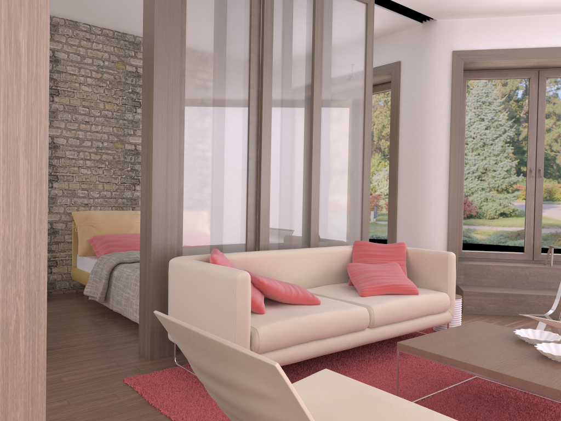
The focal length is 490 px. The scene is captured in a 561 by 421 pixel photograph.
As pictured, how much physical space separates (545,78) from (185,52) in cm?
430

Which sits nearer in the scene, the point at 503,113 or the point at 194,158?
the point at 194,158

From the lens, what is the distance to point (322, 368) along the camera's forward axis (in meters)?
3.31

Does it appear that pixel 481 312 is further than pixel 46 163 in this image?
Yes

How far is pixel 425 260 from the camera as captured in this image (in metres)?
4.18

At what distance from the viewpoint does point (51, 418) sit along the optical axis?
8.27 ft

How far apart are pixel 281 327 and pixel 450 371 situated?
1.30 meters

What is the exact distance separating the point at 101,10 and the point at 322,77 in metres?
2.76

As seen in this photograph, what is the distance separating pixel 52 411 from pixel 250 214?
206 centimetres

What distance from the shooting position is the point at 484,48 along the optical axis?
5438 millimetres

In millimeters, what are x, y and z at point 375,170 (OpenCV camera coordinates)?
(1301, -551, 6649)

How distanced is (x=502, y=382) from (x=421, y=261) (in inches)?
80.3

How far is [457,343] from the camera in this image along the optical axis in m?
2.67

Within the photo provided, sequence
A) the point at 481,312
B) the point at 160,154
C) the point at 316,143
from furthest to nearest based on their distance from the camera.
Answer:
the point at 481,312, the point at 316,143, the point at 160,154

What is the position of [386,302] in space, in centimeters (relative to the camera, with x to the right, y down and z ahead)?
(77, 66, 351)

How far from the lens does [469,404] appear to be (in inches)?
108

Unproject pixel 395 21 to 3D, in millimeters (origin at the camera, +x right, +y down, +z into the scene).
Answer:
(1328, -2174, 5595)

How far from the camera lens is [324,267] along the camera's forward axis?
418 cm

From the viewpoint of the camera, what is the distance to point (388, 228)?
6.03 meters

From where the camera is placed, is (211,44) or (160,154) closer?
(160,154)

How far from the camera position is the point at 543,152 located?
18.6 feet

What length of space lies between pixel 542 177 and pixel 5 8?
6167 millimetres

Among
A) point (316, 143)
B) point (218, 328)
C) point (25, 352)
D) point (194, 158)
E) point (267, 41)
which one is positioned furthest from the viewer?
point (316, 143)
